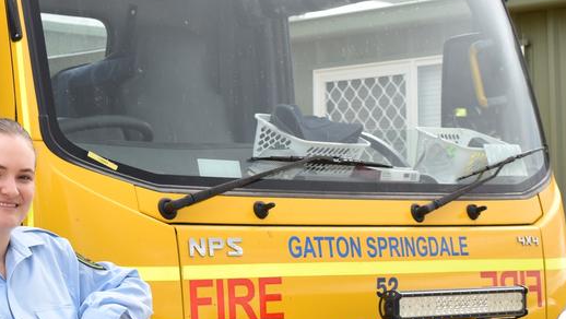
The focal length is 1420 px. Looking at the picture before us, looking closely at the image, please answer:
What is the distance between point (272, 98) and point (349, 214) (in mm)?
403

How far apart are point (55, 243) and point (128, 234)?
1.08ft

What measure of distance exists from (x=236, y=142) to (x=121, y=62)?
39 cm

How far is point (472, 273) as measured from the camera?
172 inches

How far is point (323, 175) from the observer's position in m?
4.11

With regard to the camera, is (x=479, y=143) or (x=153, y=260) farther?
(x=479, y=143)

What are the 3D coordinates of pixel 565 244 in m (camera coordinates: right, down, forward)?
(0.92, 0.28, 4.80)

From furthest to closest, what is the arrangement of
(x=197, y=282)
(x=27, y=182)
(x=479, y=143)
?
1. (x=479, y=143)
2. (x=197, y=282)
3. (x=27, y=182)

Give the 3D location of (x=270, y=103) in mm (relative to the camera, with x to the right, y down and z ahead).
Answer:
(-37, -163, 4150)

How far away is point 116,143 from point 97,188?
0.19m

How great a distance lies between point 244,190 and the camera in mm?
3862

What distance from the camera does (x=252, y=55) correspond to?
13.7 ft

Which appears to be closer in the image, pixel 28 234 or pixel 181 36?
pixel 28 234

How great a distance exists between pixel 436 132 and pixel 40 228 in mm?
1606

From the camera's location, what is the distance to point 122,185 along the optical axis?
3648mm

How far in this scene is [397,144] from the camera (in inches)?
174

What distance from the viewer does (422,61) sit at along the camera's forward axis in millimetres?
4800

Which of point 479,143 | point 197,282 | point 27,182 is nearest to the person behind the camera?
point 27,182

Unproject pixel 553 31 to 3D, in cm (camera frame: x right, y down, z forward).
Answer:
(122, -58, 665)

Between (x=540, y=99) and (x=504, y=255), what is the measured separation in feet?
7.85

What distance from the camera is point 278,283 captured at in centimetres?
385

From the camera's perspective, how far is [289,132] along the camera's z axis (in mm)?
4134

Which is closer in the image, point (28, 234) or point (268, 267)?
point (28, 234)
